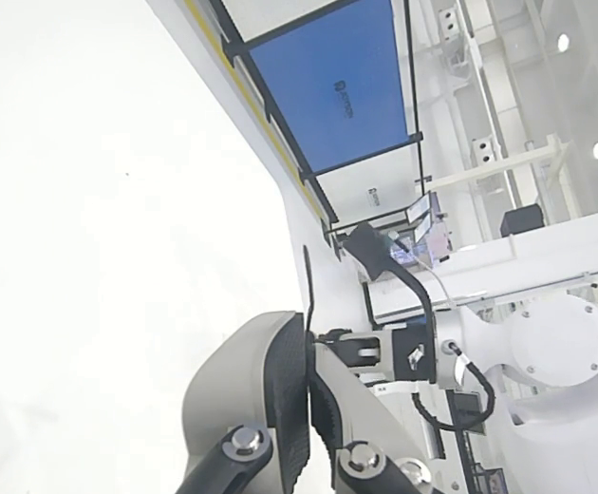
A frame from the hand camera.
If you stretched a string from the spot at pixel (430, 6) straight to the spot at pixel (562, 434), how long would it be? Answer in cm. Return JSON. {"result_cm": 485.4}
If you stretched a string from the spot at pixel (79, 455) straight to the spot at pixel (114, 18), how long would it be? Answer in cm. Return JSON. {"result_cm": 36.1}
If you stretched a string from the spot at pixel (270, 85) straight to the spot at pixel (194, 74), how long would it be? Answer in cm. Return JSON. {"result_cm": 237.4}
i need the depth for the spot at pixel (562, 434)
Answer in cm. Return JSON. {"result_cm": 32.8}
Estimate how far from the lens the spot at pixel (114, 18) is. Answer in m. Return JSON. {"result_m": 0.417}
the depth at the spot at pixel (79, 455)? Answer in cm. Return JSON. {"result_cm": 22.7}
